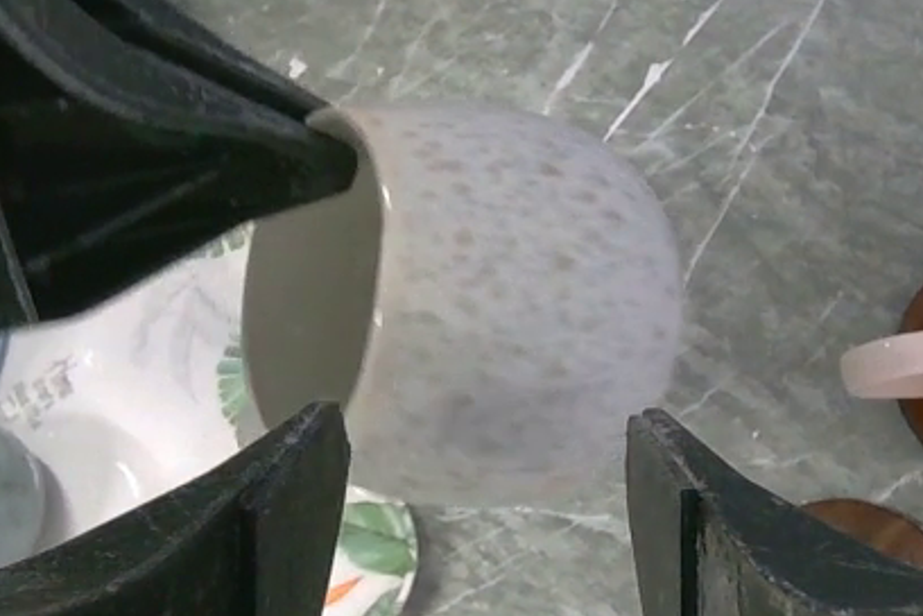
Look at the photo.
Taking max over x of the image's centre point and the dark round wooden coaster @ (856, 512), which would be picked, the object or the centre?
The object
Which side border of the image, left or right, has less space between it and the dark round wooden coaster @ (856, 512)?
Right
